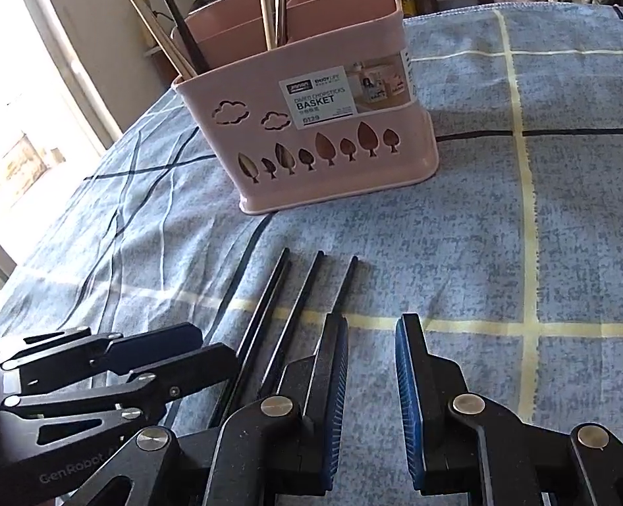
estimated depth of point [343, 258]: 0.226 metres.
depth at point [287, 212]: 0.272 metres.
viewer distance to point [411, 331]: 0.107 metres.
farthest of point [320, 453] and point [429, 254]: Point [429, 254].
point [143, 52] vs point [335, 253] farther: Point [143, 52].
